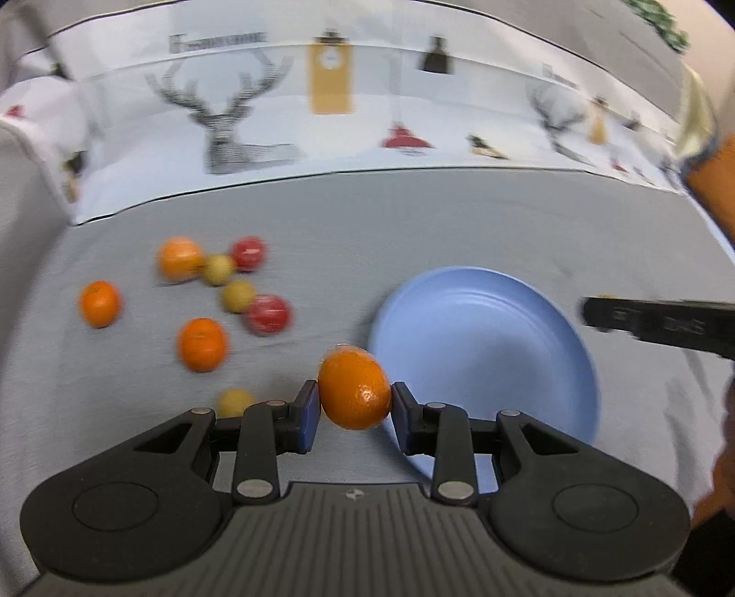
Taking min over x of the image's centre point and the small yellow-green fruit at (233, 401), which would be picked, the object or the centre?
the object

Sharing only one half of the picture, right or left, which half would mostly show the yellowish fruit at (235, 297)?
left

